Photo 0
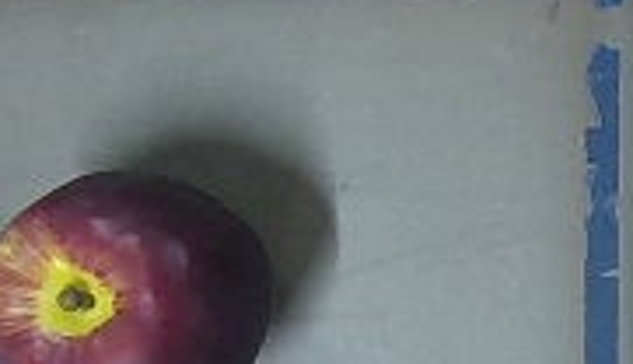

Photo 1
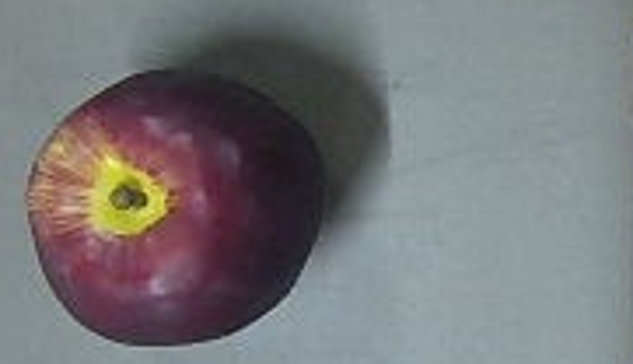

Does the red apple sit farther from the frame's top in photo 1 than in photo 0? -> no
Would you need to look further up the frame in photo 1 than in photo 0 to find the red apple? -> yes
